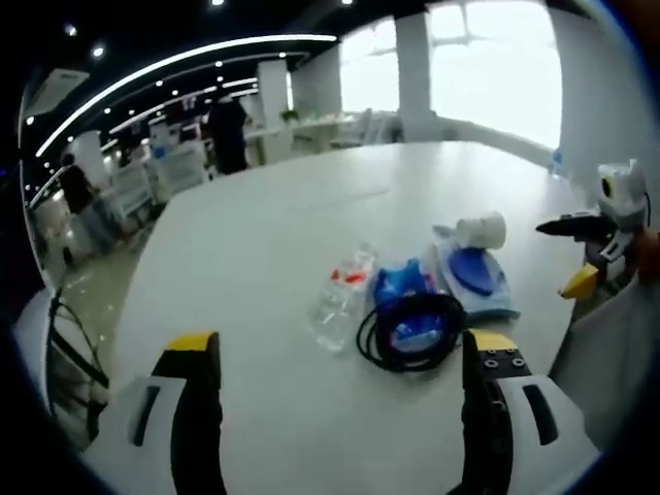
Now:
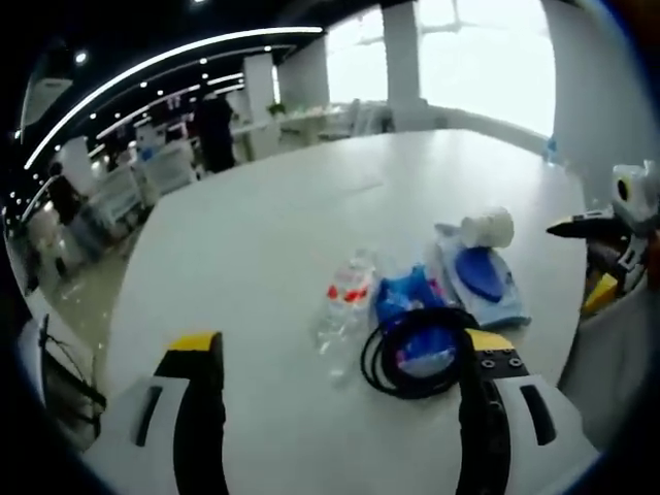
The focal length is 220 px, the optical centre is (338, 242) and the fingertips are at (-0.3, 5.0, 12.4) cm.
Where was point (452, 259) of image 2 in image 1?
[446, 257]
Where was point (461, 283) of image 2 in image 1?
[453, 277]
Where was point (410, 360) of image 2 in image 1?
[402, 339]
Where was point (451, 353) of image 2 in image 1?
[438, 333]
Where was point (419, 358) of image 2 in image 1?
[410, 337]
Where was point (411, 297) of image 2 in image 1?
[406, 287]
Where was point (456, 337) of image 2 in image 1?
[444, 321]
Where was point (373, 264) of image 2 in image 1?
[373, 257]
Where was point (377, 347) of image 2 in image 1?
[372, 328]
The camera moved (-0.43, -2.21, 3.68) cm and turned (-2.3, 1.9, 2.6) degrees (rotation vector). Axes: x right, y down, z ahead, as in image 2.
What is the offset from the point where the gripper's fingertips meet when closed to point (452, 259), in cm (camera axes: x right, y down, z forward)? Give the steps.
Match in image 1: (446, 257)
Lens distortion: small
With the camera's turn undone = (446, 257) rotated by (2.3, -1.9, -2.6) degrees = (437, 243)
Shift in y = 243 - 259 = -16 px
Pixels from centre = 243 - 242 = 1 px
Depth = (focal length × move down - pixels from centre × move ahead) / shift = (220 × (-2.21) - 1 × 3.68) / (-16) = (-486.2 - 3.68) / (-16) = -489.88 / (-16) = 30.6 cm
Right of the camera ≈ 17.5 cm
Down from the camera ≈ 2.7 cm
From the fingertips = (right, down, depth) - fingertips = (17.5, 2.7, 30.6) - (-0.3, 5.0, 12.4) = (17.8, -2.3, 18.2) cm
Between the fingers? no
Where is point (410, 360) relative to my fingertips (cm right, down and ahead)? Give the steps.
Match in image 1: (402, 339)
Lens distortion: too large to triangulate
Depth by eye ≈ 18.7 cm
Right of the camera ≈ 7.2 cm
Down from the camera ≈ 11.8 cm
From the fingertips = (right, down, depth) - fingertips = (7.2, 11.8, 18.7) - (-0.3, 5.0, 12.4) = (7.5, 6.8, 6.3) cm
Between the fingers? no
